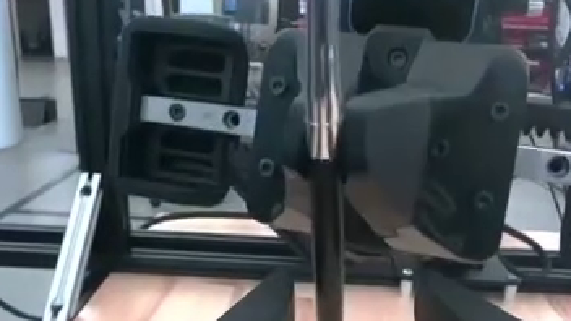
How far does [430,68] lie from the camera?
14.2 centimetres

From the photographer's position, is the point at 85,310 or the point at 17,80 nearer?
the point at 85,310

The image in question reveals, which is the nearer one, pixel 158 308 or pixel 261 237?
pixel 158 308

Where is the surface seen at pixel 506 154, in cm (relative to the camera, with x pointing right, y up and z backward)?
(6.2, 0.2, -14.5)

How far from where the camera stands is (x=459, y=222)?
5.66 inches

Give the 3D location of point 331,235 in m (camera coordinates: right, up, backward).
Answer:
(0.009, -0.015, -0.104)

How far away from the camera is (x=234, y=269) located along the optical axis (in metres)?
0.561

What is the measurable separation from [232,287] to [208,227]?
0.147 metres

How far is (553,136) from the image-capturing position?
0.159 m

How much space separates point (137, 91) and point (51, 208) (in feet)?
10.636

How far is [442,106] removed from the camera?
13.4cm

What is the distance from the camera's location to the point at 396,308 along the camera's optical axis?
19.84 inches

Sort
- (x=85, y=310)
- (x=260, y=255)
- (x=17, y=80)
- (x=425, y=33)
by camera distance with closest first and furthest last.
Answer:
(x=425, y=33) → (x=85, y=310) → (x=260, y=255) → (x=17, y=80)

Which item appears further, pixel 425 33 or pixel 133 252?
pixel 133 252

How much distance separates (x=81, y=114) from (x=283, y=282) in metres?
0.462

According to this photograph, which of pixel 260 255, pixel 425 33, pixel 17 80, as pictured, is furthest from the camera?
pixel 17 80

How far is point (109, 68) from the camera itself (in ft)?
1.664

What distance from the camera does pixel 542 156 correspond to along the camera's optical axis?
0.494ft

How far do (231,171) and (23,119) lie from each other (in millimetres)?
5040

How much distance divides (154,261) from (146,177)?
39.3cm

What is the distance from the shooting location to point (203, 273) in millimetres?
560

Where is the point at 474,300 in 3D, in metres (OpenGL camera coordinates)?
(0.032, -0.024, -0.087)

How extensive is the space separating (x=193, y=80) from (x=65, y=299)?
1.163 feet
